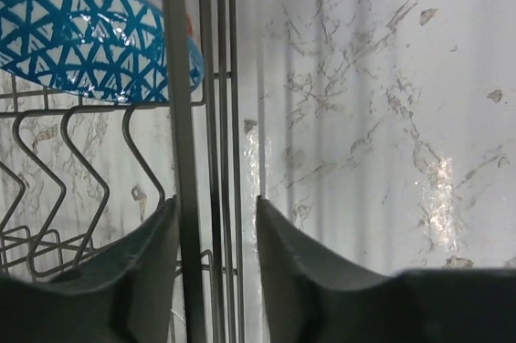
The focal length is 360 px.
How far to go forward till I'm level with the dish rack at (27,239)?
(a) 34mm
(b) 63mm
(b)
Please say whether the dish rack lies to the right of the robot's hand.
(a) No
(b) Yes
(a)
